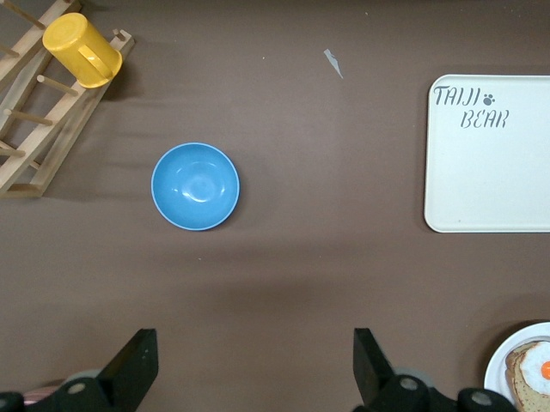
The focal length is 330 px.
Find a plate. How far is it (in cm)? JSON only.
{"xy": [195, 186], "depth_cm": 54.5}
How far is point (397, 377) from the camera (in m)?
0.109
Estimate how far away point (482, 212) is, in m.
0.572
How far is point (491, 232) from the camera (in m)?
0.576
